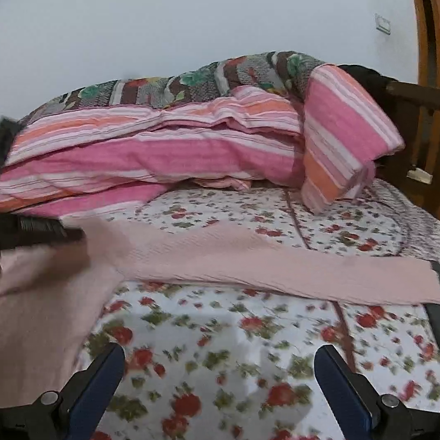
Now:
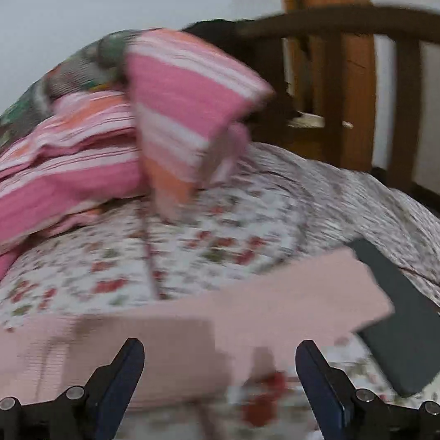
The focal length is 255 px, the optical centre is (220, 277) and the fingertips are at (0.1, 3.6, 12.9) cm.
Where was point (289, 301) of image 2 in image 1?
[388, 275]
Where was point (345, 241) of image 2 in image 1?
[427, 259]
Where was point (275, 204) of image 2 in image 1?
[386, 225]
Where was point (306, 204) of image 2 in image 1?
[406, 232]
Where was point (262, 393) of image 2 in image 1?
[367, 312]
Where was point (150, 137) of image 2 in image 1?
[321, 147]
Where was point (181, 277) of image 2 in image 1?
[321, 245]
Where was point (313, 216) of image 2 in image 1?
[410, 240]
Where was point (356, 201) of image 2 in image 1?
[439, 241]
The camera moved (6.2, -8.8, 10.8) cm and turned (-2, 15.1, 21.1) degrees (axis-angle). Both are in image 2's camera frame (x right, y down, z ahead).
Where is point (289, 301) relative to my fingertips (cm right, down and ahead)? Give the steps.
Same point in image 1: (388, 275)
Lens distortion: too large to triangulate
Depth by eye ≈ 18.9 cm
Right of the camera = (x - centre x) * depth / focal length = (289 - 220) * 18.9 / 255 = 5.1 cm
Down from the camera = (y - centre y) * depth / focal length = (301 - 277) * 18.9 / 255 = 1.8 cm
Offset = (right, down, depth) - fingertips = (5.1, 1.8, 18.9) - (0.1, 3.6, 12.9) = (5.0, -1.8, 6.0) cm
Would the fingertips close on that exact spot? no
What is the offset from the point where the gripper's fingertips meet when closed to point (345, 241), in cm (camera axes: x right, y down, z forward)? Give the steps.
Same point in image 1: (427, 259)
Lens distortion: too large to triangulate
Depth by eye ≈ 22.4 cm
Right of the camera ≈ 12.1 cm
Down from the camera ≈ -3.5 cm
Offset = (right, down, depth) - fingertips = (12.1, -3.5, 22.4) - (0.1, 3.6, 12.9) = (12.0, -7.1, 9.5) cm
Would the fingertips close on that exact spot? no
